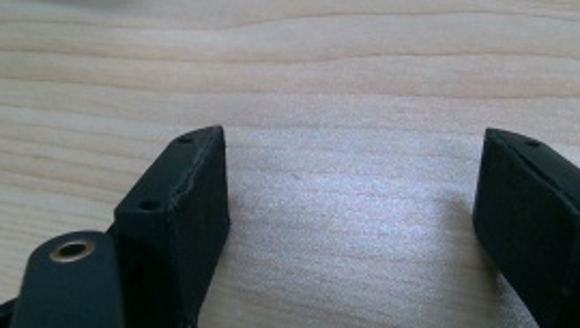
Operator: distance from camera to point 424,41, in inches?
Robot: That's 5.2 inches.
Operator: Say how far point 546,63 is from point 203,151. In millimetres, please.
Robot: Straight line: 101 millimetres.
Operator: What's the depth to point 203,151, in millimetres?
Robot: 85 millimetres or so.
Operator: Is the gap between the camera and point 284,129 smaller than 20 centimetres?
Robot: Yes.
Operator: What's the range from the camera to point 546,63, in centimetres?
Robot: About 12.7 centimetres from the camera.
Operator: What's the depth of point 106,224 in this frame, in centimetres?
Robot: That's 11.2 centimetres.
